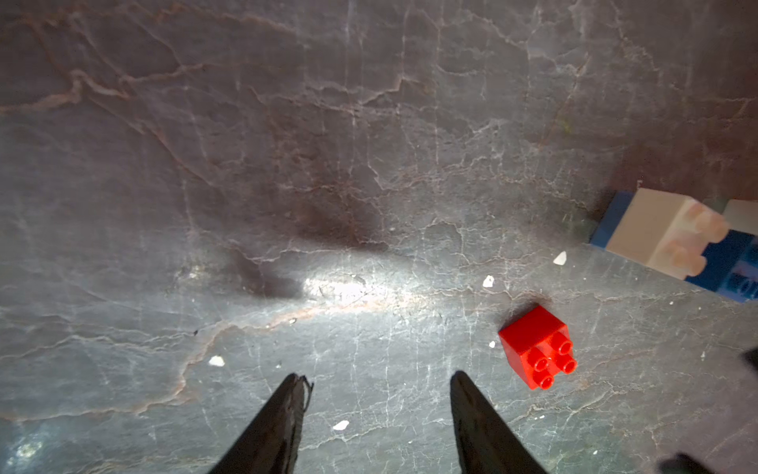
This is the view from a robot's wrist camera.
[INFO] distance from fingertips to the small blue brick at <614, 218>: 154mm
